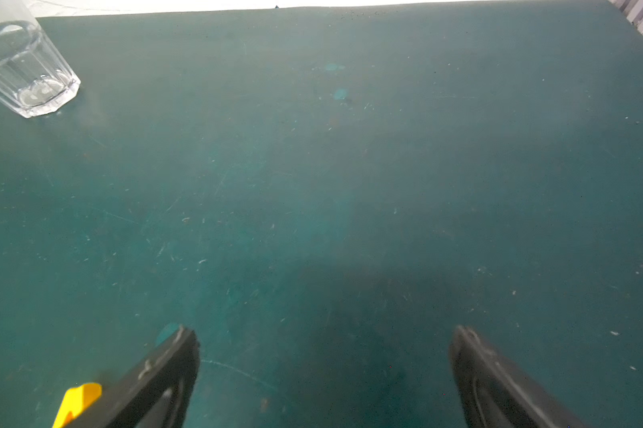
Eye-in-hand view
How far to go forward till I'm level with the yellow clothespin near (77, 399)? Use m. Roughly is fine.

0.01 m

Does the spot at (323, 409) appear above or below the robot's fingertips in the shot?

Below

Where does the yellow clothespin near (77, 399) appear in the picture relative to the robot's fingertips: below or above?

Below

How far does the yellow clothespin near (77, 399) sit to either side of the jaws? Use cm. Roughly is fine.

Left: 12 cm

